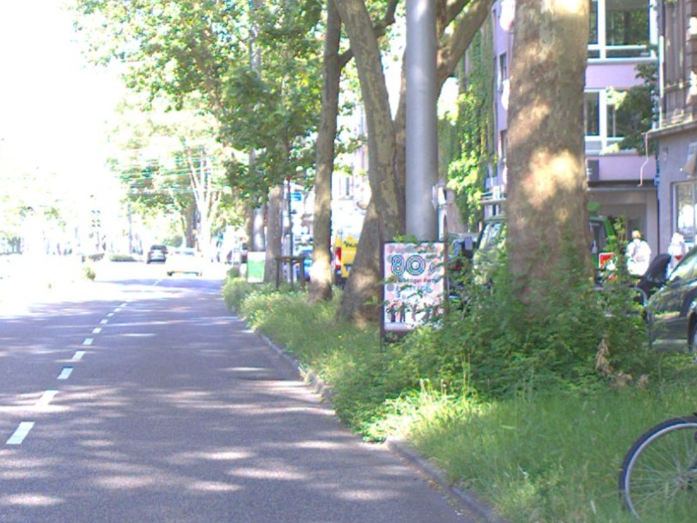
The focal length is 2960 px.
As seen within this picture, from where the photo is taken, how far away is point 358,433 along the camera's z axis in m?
24.4

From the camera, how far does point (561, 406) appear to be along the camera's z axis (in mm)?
20596

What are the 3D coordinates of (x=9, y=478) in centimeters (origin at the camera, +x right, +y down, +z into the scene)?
(-224, 142, 1945)

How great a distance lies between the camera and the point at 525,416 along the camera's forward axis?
19.8m

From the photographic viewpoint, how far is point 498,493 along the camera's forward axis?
16955 mm

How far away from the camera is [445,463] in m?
19.9

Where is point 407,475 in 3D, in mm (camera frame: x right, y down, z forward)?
(390, 1416, 19771)

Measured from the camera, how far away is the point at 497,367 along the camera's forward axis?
902 inches

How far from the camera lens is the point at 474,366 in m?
22.8

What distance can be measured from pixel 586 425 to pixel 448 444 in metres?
1.32

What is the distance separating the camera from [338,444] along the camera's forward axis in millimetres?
23315

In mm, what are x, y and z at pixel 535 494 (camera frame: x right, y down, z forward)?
(991, 1224, 15771)

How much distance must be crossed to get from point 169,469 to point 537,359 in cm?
378

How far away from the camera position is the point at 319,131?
6896 cm
